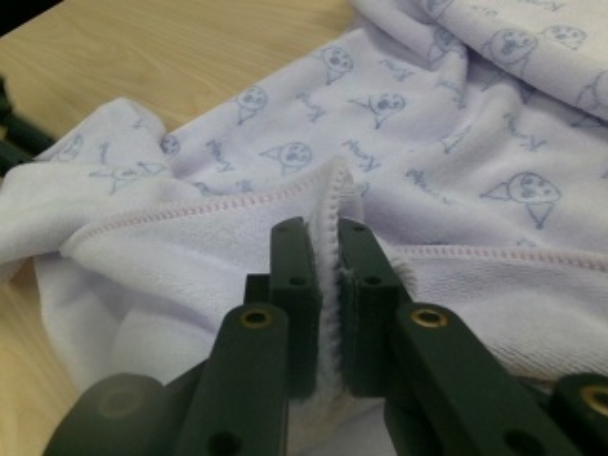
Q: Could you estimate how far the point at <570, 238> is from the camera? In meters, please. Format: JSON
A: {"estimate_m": 0.160}
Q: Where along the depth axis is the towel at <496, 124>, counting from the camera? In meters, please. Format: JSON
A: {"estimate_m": 0.199}
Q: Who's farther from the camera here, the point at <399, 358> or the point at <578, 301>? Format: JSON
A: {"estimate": "point at <578, 301>"}
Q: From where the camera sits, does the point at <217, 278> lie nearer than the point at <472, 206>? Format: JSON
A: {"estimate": true}
